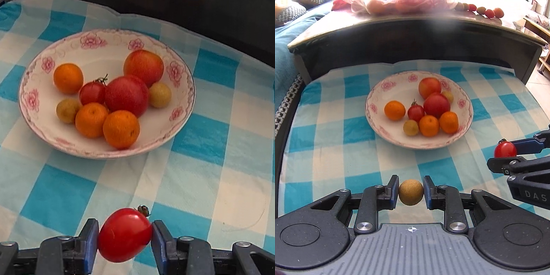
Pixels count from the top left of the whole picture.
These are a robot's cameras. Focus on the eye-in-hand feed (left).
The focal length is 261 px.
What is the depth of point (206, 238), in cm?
21.9
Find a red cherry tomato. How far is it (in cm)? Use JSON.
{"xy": [125, 234], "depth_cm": 13.3}
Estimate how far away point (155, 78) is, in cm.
26.5
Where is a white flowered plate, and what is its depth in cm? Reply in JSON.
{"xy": [37, 76], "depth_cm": 27.3}
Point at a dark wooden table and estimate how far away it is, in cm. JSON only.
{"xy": [226, 3], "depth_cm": 24.4}
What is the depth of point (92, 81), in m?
0.265
